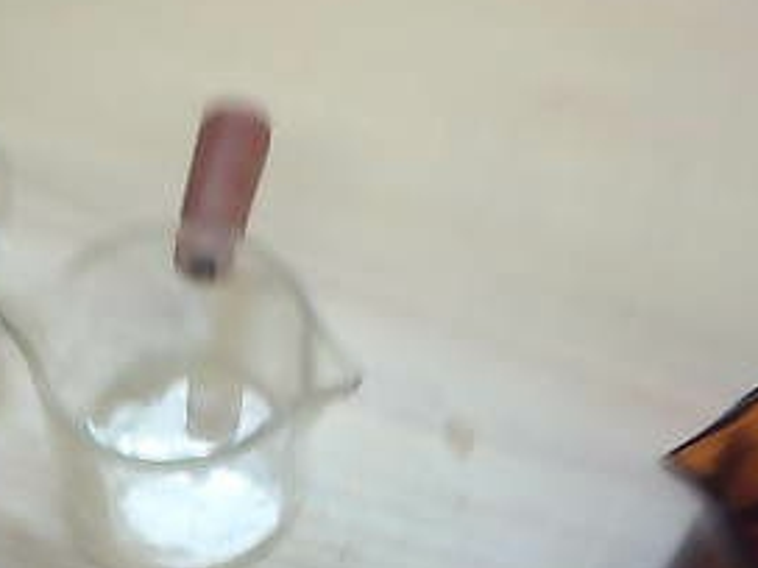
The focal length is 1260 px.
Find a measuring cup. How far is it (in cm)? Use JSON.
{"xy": [182, 385], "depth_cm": 32.0}
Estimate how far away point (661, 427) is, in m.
0.31
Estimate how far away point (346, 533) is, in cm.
29.6
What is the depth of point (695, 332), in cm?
32.9
